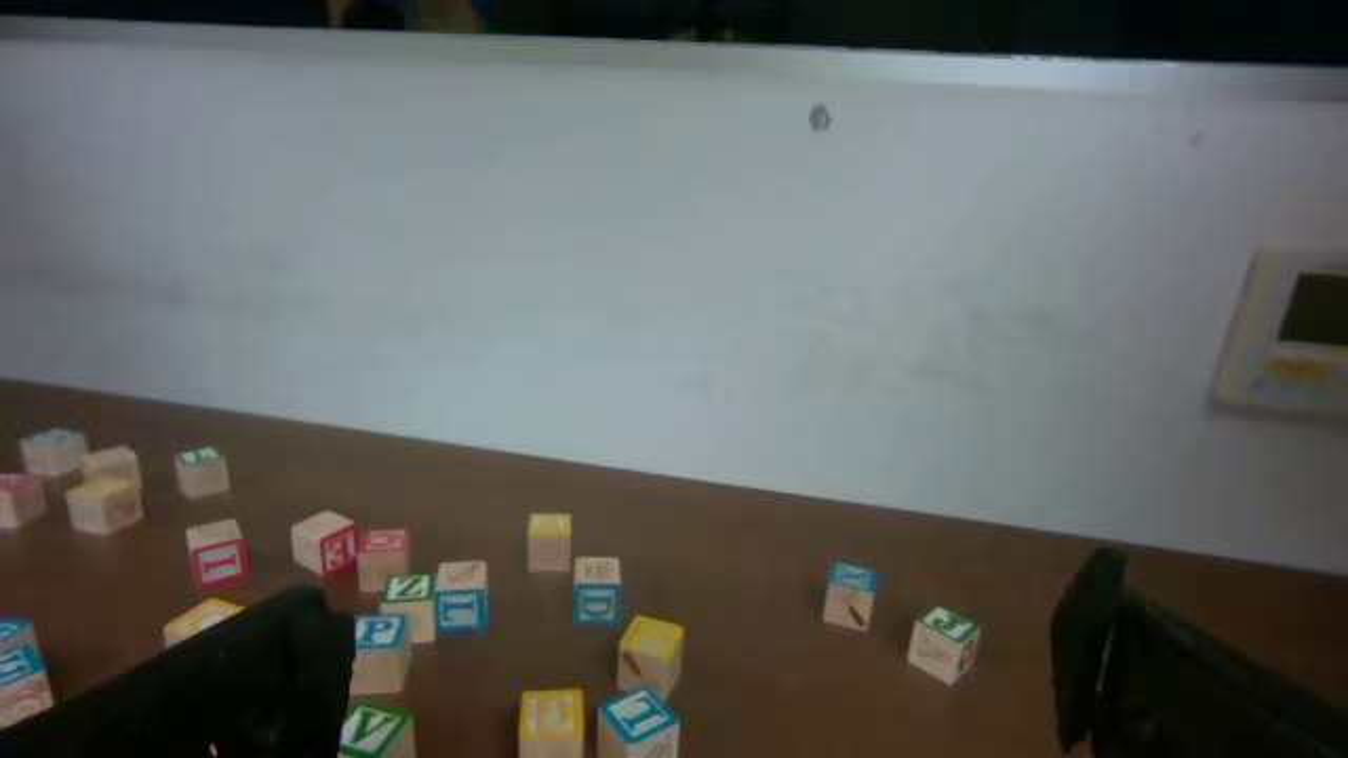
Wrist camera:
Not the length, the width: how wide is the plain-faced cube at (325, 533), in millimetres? 42 mm.
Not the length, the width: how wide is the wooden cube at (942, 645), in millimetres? 38 mm.
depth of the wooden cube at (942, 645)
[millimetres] 419 mm.
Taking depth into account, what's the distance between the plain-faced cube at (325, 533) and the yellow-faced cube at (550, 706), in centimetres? 23.2 cm.
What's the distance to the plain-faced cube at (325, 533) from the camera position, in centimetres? 47.3 cm.
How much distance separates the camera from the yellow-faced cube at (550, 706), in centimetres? 33.8 cm.
